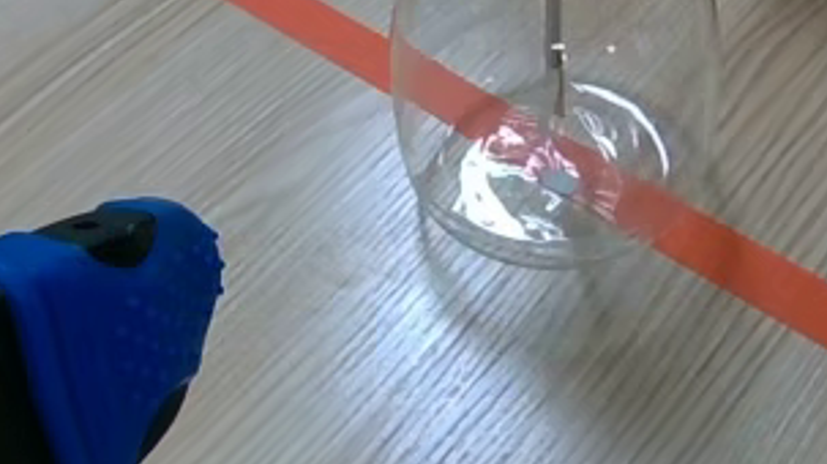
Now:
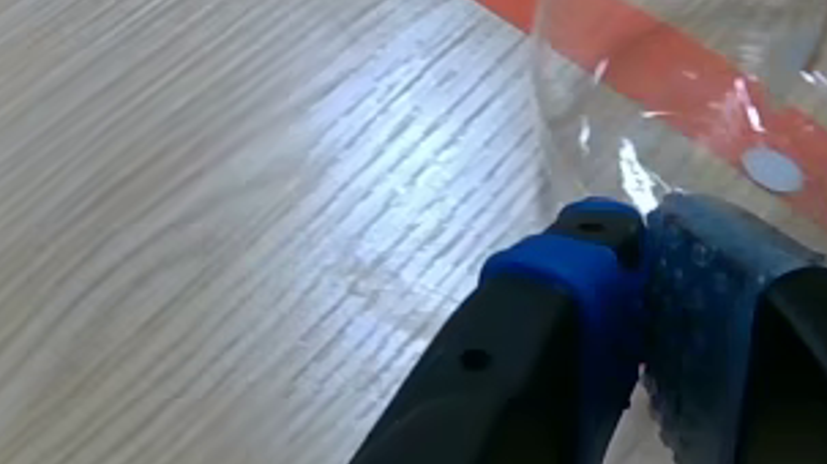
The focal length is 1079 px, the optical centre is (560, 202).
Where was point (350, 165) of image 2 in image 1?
[305, 192]
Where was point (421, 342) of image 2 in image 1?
[344, 289]
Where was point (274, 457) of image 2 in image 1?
[259, 355]
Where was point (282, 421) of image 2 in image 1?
[263, 336]
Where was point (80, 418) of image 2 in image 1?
hidden
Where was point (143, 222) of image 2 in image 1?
hidden
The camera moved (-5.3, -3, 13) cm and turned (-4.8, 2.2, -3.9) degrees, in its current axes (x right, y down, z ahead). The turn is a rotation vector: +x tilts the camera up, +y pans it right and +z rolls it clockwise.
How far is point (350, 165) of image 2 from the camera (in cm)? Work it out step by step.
Match in image 1: (305, 192)
Lens distortion: small
Corrected for the turn = (305, 192) rotated by (4.8, -2.2, 3.9) degrees = (264, 82)
Parallax in x = 264 - 350 = -86 px
Pixels from centre = 264 - 560 = -296 px
Depth = (focal length * move right - pixels from centre * move ahead) / parallax = (1079 * (-5.3) - (-296) * 13) / (-86) = (-5718.7 - (-3848)) / (-86) = -1870.7 / (-86) = 21.8 cm
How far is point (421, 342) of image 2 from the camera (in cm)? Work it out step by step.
Match in image 1: (344, 289)
Lens distortion: small
Corrected for the turn = (344, 289) rotated by (4.8, -2.2, 3.9) degrees = (299, 182)
Parallax in y = 182 - 342 = -160 px
Pixels from centre = 182 - 202 = -20 px
Depth = (focal length * move down - pixels from centre * move ahead) / parallax = (1079 * (-3) - (-20) * 13) / (-160) = (-3237 - (-260)) / (-160) = -2977 / (-160) = 18.6 cm
